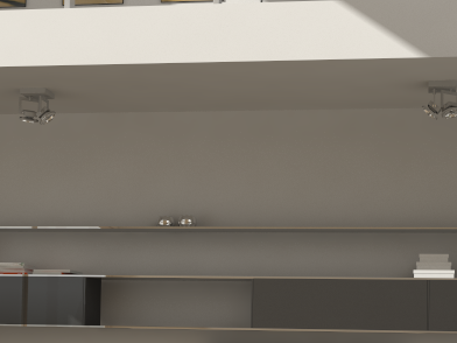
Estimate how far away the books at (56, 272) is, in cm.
632.7
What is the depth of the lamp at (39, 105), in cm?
594.7
